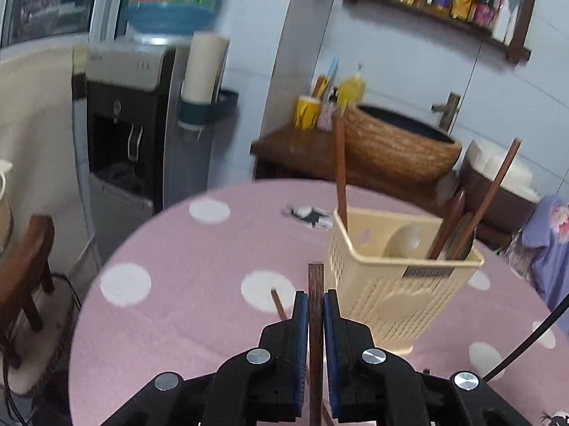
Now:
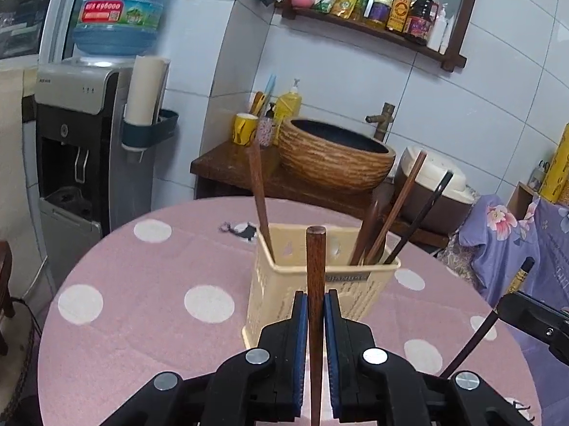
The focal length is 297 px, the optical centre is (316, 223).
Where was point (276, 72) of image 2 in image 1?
[339, 56]
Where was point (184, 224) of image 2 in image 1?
[243, 206]
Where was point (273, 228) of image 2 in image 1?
[350, 214]
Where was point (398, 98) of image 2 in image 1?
[463, 89]
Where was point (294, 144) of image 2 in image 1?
[360, 130]
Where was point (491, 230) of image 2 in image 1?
[554, 232]
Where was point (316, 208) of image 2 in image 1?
[381, 196]
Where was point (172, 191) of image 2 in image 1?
[230, 171]
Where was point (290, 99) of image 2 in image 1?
[353, 84]
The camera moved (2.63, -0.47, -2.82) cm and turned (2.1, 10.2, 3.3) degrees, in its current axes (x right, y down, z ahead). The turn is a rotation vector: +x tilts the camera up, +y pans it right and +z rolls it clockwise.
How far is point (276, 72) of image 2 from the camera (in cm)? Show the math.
In image 1: (339, 56)
Lens distortion: too large to triangulate
Depth: about 107.8 cm
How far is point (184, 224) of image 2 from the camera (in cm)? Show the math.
In image 1: (243, 206)
Lens distortion: too large to triangulate
Depth: about 51.2 cm
